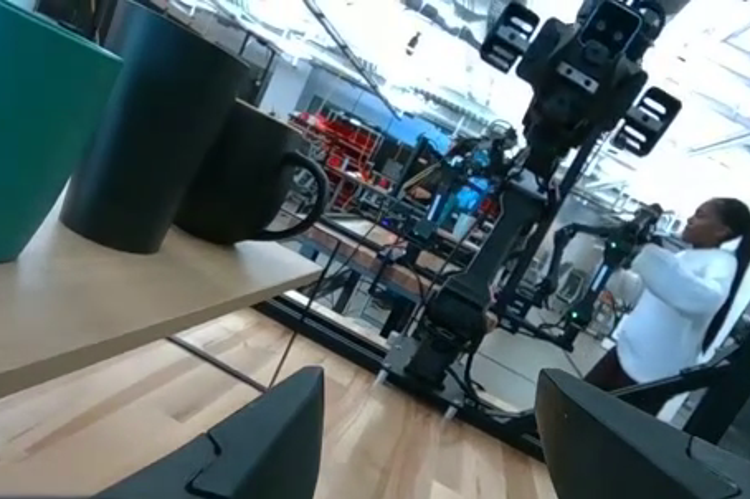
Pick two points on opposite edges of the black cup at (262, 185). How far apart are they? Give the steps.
True size ≈ 10.2 cm
Opposite edges: (235, 241), (292, 127)
Size in pixels = √((292 - 235)² + (241 - 127)²) = 127 px
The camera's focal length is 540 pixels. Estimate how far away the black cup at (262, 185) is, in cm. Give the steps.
Distance from the camera = focal length · true size / size in pixels = 540 · 10.2 / 127 = 43.4 cm
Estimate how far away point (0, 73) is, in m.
0.187
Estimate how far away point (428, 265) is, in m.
2.005
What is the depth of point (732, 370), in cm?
67.8
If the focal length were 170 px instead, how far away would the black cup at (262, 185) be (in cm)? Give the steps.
Distance from the camera = focal length · true size / size in pixels = 170 · 10.2 / 127 = 13.7 cm
